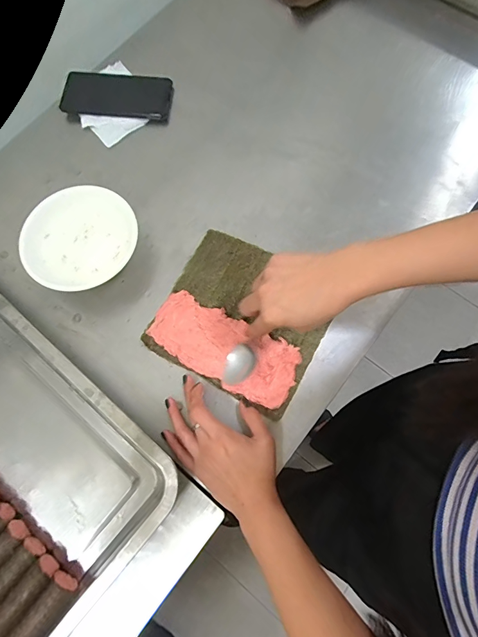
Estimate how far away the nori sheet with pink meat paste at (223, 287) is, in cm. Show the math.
Edge pixels: (173, 285), (310, 361)
Physical size across the view: about 19.8 cm
Size in the image = sqrt((310 - 173)^2 + (361 - 285)^2) = 157 px
Focal length: about 360 px
Depth = focal length * physical size / size in the image = 360 * 19.8 / 157 = 45.4 cm
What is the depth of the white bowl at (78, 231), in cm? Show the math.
Edge pixels: (18, 240), (137, 240)
Physical size across the view: about 15.8 cm
Size in the image = 137 - 18 = 119 px
Depth = focal length * physical size / size in the image = 360 * 15.8 / 119 = 47.8 cm
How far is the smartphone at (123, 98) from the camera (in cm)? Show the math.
Edge pixels: (63, 91), (172, 101)
Physical size across the view: about 17.4 cm
Size in the image = sqrt((172 - 63)^2 + (101 - 91)^2) = 109 px
Depth = focal length * physical size / size in the image = 360 * 17.4 / 109 = 57.5 cm
